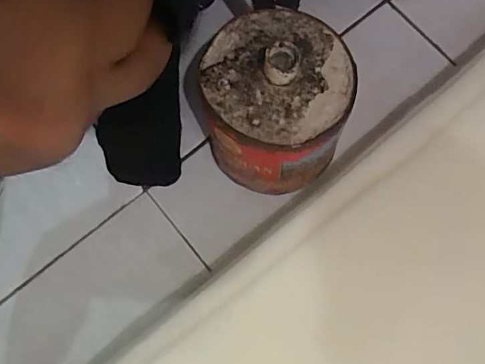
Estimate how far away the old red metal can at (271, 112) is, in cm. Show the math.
Opposite edges: (272, 7), (272, 194)
Real size ≈ 19.8 cm
Apparent size = 194 − 7 = 187 px
Focal length ≈ 480 px
Distance = focal length × real size / apparent size = 480 × 19.8 / 187 = 50.8 cm
